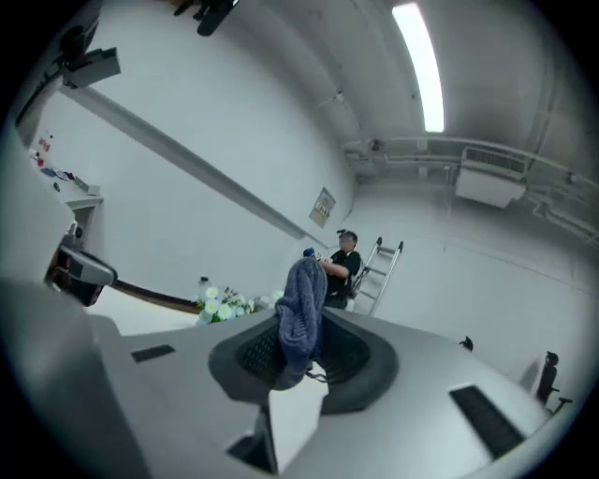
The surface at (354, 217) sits 9.0 feet from the camera.
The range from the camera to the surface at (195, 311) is 4.3 feet.
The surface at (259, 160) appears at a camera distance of 4.7 feet.
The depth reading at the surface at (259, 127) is 4.3 feet.
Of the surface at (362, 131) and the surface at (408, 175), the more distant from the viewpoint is the surface at (408, 175).
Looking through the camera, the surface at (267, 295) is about 6.9 feet away.
